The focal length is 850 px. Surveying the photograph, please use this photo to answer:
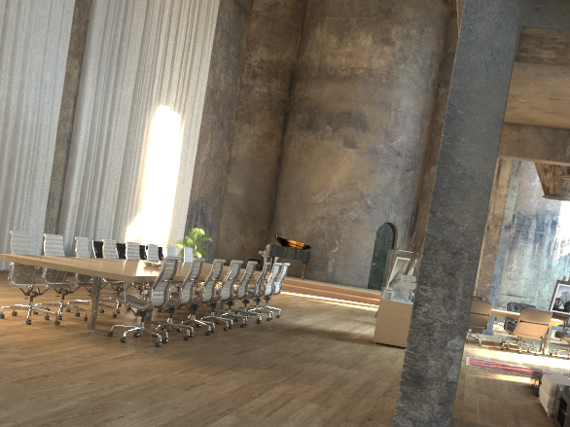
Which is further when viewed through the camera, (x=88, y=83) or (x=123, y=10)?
(x=123, y=10)

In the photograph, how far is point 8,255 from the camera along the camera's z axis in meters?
9.32

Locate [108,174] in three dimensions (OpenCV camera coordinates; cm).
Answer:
(-409, -89, 1980)

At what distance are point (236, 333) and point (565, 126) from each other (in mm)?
6232

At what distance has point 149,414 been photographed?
592 centimetres

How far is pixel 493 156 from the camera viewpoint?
22.4 ft

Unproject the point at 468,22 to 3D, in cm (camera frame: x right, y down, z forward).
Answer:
(142, -147, 694)

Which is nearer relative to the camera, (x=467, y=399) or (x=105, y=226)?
(x=467, y=399)

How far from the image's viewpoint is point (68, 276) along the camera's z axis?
17.7 m

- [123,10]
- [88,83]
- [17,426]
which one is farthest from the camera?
[123,10]

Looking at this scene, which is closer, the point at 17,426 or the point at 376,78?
the point at 17,426

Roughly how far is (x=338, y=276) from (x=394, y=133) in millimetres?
5011

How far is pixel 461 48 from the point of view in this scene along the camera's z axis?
273 inches

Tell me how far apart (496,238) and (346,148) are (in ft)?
30.2

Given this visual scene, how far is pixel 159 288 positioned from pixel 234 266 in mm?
2774

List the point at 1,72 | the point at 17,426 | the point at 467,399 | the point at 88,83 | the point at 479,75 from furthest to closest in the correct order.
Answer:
the point at 88,83, the point at 1,72, the point at 467,399, the point at 479,75, the point at 17,426

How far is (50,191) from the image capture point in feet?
57.4

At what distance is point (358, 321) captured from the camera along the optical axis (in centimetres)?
1789

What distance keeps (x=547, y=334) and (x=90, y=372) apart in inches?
458

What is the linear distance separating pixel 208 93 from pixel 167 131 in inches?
147

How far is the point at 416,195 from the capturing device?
29505 mm

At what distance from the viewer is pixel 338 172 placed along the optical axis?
2851 cm

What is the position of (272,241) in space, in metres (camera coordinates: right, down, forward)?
(-0.43, 1.01, 30.03)
